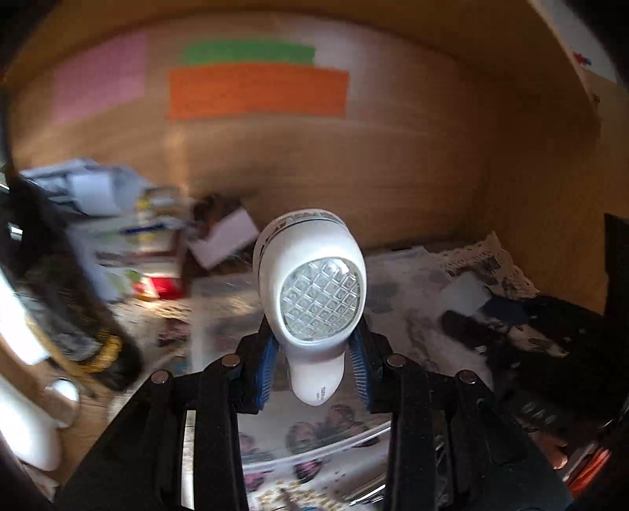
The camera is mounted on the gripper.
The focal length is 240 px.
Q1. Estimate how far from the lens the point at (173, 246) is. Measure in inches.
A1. 7.4

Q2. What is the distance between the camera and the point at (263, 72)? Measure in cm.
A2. 20.0

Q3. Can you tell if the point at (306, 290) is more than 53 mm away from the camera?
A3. yes

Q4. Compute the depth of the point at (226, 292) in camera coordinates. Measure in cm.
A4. 22.7

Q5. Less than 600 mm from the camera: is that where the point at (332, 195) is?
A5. yes

